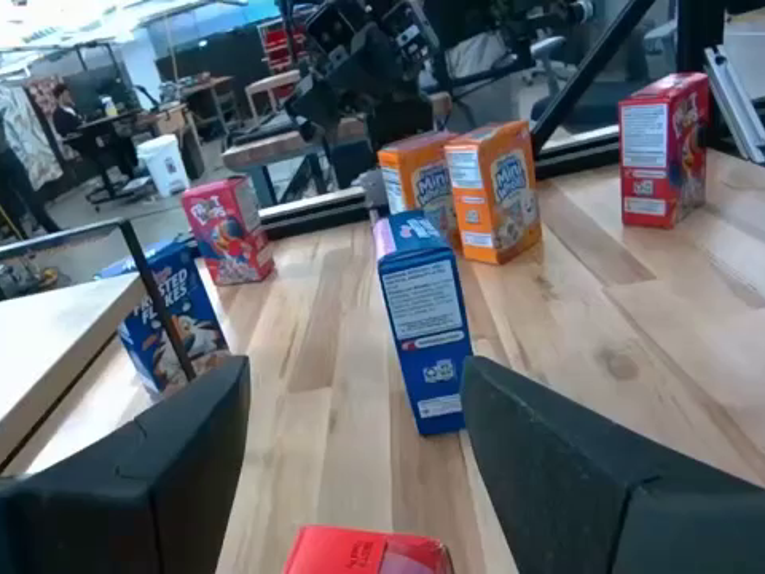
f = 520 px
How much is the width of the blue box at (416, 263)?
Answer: around 4.0 cm
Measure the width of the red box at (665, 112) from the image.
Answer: around 8.1 cm
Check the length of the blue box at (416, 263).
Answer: around 13.8 cm
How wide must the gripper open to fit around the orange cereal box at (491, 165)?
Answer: around 7.8 cm
